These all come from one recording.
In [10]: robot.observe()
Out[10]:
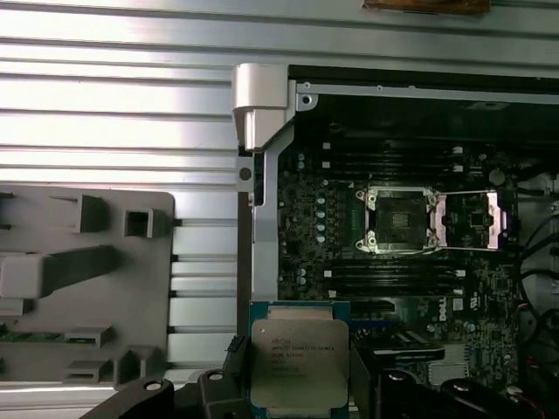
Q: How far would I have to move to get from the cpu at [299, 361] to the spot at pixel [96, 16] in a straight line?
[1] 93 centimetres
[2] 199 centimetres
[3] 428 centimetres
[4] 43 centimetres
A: 4
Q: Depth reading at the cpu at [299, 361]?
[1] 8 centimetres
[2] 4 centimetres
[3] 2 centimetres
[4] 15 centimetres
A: 4
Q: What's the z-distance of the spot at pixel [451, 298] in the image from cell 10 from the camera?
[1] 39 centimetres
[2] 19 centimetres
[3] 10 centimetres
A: 1
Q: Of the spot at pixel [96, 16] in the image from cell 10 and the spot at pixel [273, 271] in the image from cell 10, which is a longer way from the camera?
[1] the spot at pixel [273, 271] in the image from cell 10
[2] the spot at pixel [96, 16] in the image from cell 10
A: 2
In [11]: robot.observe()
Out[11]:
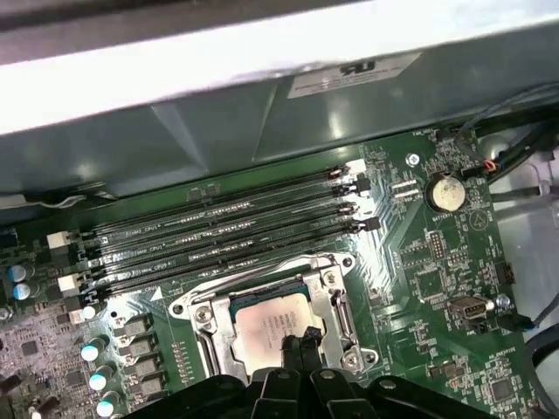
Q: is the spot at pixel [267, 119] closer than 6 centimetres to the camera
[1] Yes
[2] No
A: 2
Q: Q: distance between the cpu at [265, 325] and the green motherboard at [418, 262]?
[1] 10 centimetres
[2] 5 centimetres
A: 1
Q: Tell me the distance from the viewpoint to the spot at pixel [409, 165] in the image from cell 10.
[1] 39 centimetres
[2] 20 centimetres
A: 1
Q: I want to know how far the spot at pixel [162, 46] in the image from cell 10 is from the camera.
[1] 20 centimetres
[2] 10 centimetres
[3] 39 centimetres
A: 3
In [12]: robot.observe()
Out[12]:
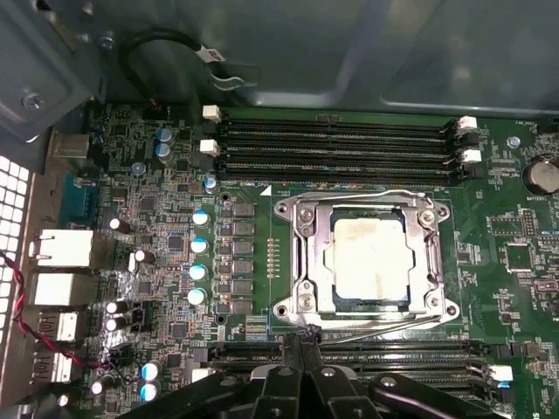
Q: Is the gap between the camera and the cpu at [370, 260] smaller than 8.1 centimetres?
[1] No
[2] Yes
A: 1
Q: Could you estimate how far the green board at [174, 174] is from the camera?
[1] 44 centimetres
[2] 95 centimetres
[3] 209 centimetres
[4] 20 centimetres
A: 4
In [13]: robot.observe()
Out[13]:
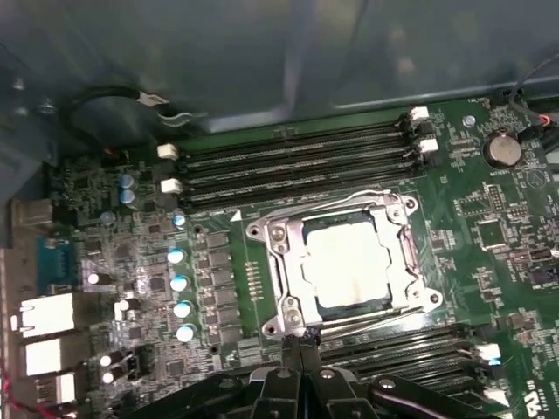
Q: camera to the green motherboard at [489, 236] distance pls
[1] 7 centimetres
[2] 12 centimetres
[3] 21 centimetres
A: 3
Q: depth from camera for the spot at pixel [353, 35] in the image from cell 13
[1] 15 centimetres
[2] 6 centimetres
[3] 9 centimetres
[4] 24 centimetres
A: 1
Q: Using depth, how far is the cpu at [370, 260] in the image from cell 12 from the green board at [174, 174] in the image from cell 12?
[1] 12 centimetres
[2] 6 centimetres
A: 1
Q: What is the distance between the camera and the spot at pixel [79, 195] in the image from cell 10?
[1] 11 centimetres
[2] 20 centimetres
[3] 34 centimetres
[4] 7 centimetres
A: 3
